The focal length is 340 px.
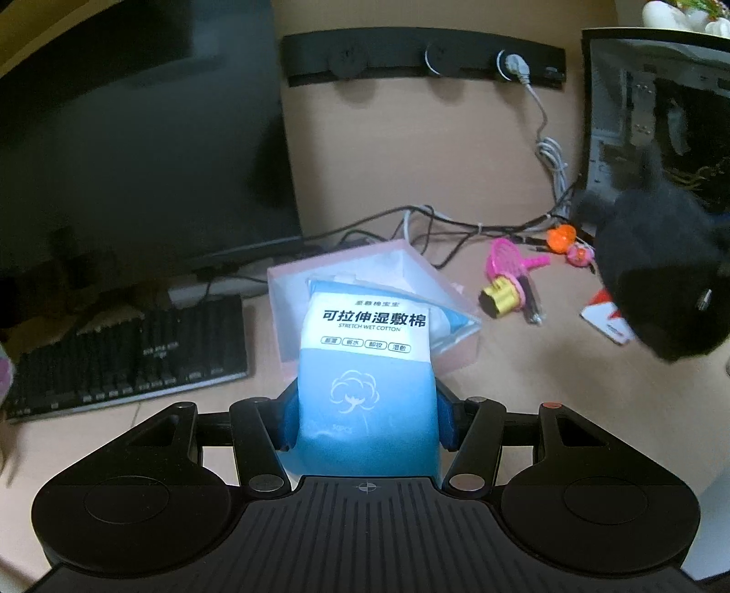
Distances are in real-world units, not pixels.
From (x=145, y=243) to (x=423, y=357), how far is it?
41.1 centimetres

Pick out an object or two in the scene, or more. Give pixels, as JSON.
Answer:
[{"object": "pink box", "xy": [292, 319]}]

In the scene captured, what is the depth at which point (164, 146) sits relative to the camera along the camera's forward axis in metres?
0.328

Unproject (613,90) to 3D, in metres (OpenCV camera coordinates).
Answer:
(0.431, -0.372, 0.389)

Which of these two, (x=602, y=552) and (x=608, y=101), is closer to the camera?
(x=602, y=552)

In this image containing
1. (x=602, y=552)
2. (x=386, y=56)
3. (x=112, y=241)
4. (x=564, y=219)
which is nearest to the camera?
(x=602, y=552)

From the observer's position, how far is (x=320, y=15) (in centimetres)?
36.4

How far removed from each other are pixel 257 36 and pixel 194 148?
0.154 m

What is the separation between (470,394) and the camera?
0.319 metres

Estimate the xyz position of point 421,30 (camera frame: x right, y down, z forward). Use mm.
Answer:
(83, -410, 388)

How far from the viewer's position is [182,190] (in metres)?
0.361

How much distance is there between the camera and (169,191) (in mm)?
356

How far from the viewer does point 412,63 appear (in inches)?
16.36

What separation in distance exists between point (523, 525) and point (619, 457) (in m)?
0.034

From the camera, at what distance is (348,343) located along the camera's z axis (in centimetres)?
13.4

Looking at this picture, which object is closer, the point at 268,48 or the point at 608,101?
the point at 268,48

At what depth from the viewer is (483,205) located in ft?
1.902

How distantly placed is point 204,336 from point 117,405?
0.493ft
